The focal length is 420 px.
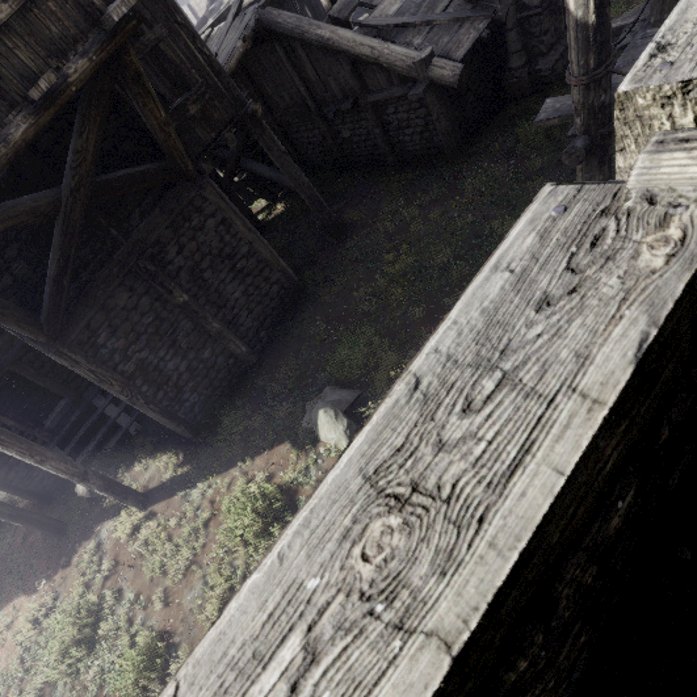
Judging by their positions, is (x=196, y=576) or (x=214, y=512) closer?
(x=196, y=576)

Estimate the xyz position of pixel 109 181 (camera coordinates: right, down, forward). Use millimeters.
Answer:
(-4560, -3148, 7922)

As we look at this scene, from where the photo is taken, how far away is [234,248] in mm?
10766

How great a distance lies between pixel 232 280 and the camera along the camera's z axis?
36.0ft

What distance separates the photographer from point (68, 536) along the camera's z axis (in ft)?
38.3

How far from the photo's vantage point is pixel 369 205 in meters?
13.7

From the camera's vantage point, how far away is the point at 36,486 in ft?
42.9

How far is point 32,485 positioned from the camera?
12961mm

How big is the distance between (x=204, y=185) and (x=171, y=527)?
8.22 m

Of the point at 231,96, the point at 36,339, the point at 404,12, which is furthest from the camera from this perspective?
the point at 404,12

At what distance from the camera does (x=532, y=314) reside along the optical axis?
34.9 inches

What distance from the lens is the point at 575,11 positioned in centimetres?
506

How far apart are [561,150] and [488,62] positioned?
14.5 ft

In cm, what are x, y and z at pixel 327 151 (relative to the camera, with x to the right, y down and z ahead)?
(-86, -745, 1650)

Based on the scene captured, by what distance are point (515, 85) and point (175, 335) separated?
12067 mm

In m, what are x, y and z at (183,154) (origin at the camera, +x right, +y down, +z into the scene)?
(-3.51, -4.06, 8.91)

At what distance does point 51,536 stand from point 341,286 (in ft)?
37.9

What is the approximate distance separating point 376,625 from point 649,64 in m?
1.52

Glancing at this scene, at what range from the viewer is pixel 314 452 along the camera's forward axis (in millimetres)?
8546

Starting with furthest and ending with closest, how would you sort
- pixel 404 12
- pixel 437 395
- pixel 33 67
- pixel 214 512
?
pixel 404 12, pixel 214 512, pixel 33 67, pixel 437 395

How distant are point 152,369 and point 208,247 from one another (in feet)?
10.8

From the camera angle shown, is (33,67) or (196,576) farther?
(196,576)
